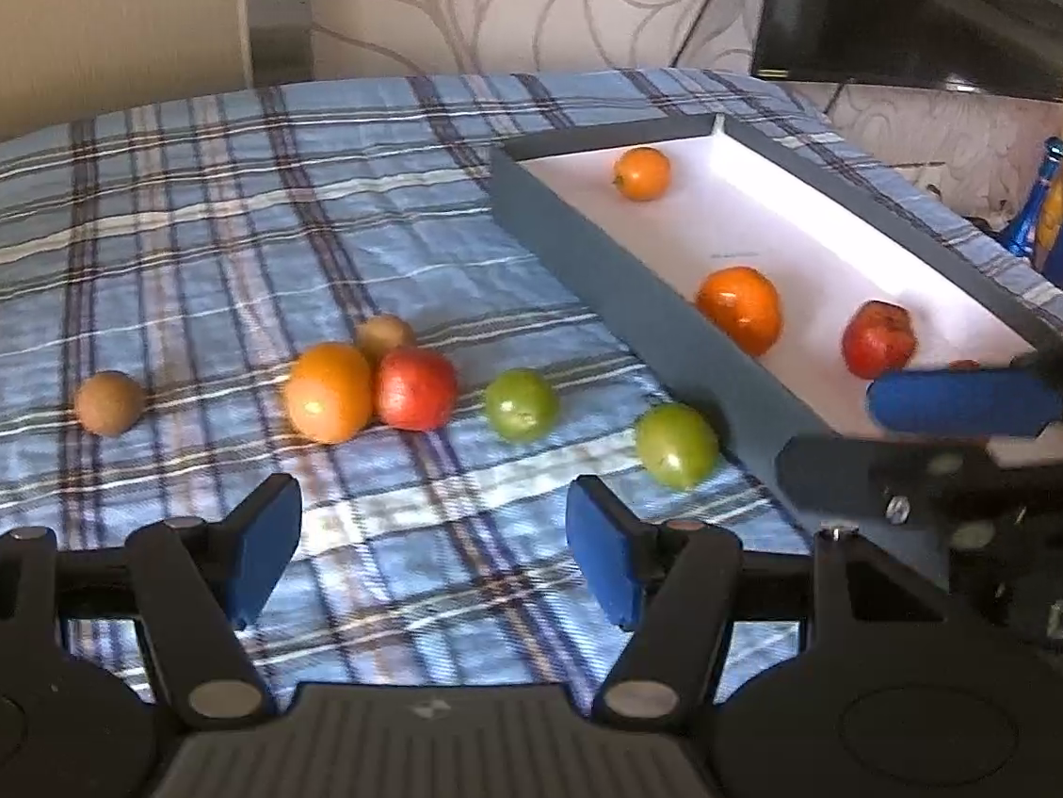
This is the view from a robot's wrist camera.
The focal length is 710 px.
Query: Which direction would be a mistaken instruction for sliding from the lime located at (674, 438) over to the orange located at (330, 391) in this image, left or right?
Options: right | left
Result: right
Query: Is the strip of image to the left of the red apple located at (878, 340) wider than the strip to its right?
Options: yes | no
Result: yes
Query: Where should a robot be, left or right of the red apple, to pull it away from the side edge of the picture it's nearest?
Options: left | right
Result: left
Query: Which side of the lime, left or right from the camera's view, can a gripper come in from sideways with no risk of bumping the orange located at (330, 391)?
Options: left | right
Result: right
